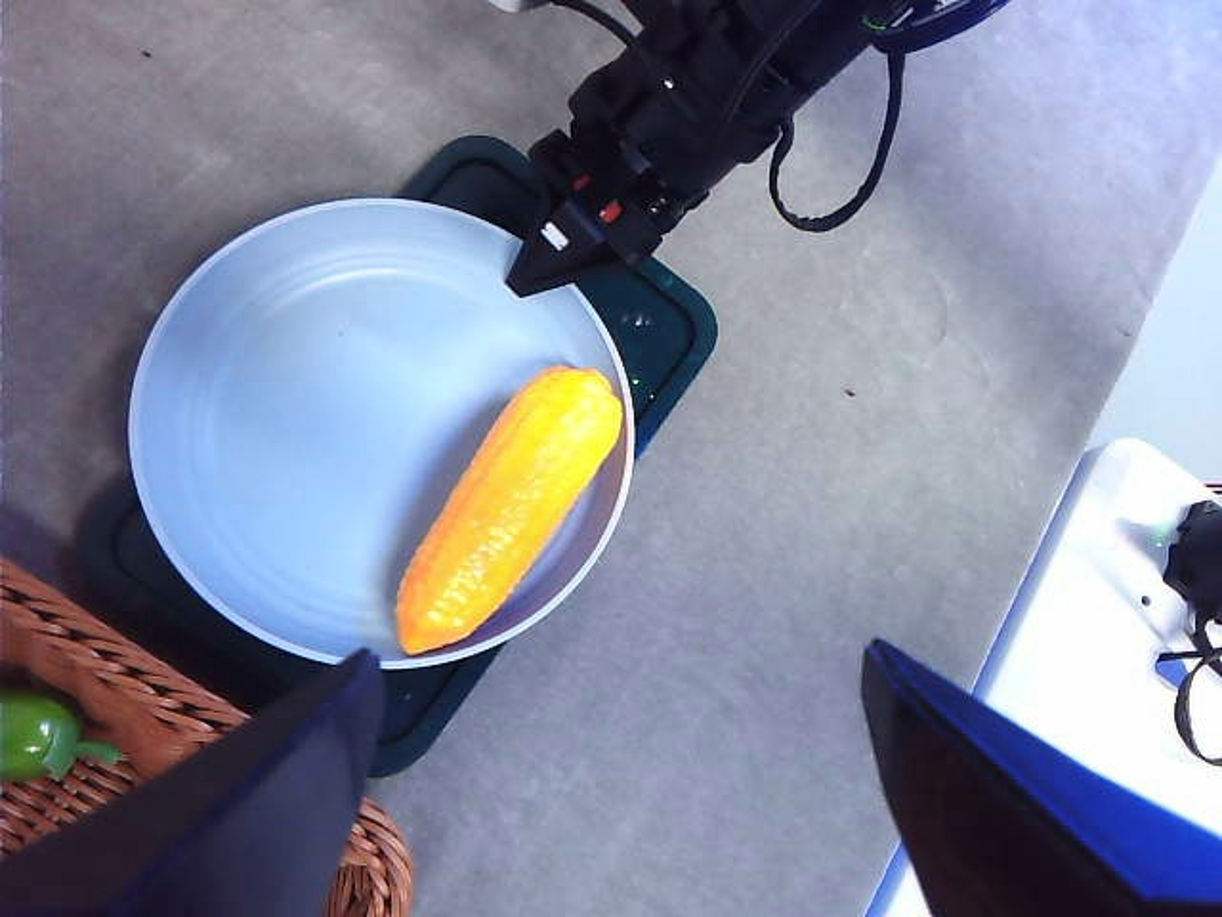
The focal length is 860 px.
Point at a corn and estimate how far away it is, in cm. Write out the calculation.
Position in the image: (512, 509)
Edges: (405, 652), (596, 373)
Apparent size = √((596 − 405)² + (652 − 373)²) = 338 px
Real size ≈ 13.8 cm
Distance from the camera = focal length × real size ÷ apparent size = 860 × 13.8 ÷ 338 = 35.1 cm
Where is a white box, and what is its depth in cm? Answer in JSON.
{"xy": [1127, 633], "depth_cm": 45.3}
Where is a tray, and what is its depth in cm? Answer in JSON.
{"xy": [659, 327], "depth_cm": 43.3}
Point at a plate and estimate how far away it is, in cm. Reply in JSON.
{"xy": [308, 419], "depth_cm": 37.9}
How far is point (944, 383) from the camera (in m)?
0.469
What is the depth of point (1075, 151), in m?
0.533
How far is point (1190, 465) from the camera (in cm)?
49.1
